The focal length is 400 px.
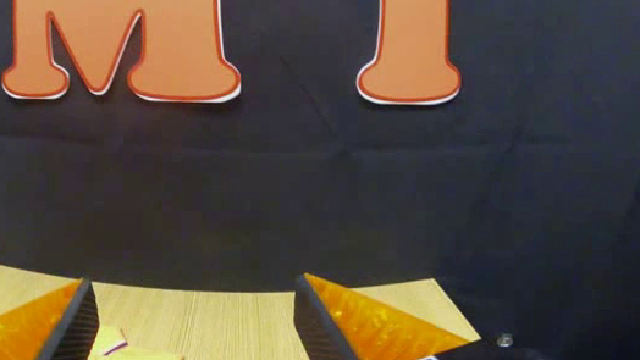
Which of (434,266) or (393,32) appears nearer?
(393,32)

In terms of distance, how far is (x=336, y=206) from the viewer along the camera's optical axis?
1.944 ft

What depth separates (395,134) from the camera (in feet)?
1.803

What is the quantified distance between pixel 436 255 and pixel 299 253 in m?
0.255

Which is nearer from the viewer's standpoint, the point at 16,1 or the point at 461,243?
the point at 16,1

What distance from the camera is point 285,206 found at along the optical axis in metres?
0.577

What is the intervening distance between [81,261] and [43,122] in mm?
295

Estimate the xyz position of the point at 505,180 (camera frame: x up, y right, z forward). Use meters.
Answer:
(-0.015, 0.327, 0.629)

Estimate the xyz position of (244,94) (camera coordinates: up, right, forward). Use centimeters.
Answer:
(12.4, -9.4, 48.3)

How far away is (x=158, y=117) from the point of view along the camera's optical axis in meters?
0.477

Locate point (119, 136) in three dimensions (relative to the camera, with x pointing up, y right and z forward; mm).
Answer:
(64, -272, 479)

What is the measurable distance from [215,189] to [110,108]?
0.652 ft

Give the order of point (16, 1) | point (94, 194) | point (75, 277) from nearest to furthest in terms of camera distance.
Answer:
1. point (16, 1)
2. point (94, 194)
3. point (75, 277)

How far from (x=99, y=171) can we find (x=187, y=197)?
13.8cm

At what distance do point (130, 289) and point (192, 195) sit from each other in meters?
0.243

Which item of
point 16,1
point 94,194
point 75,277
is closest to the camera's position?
point 16,1

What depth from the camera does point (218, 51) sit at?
0.448 m

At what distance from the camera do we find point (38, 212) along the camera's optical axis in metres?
0.521

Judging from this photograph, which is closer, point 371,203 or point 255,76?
point 255,76

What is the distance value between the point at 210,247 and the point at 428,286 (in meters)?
0.398

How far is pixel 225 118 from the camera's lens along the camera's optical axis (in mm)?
494

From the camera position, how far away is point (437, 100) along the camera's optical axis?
0.536 meters

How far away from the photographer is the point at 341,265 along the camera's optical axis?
0.656 meters
